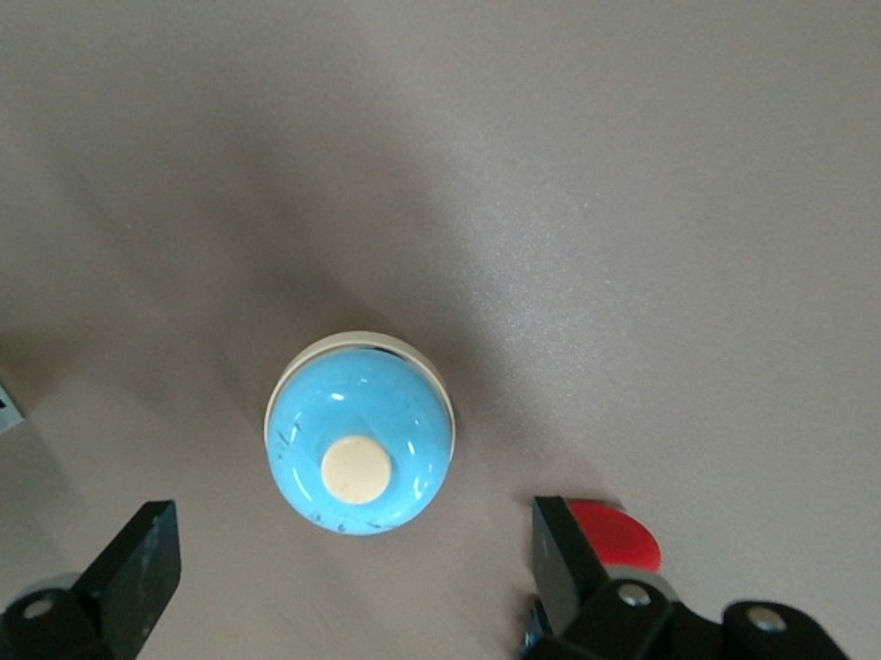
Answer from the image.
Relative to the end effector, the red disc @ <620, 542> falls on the right.
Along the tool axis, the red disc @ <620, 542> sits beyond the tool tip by 2.5 cm.
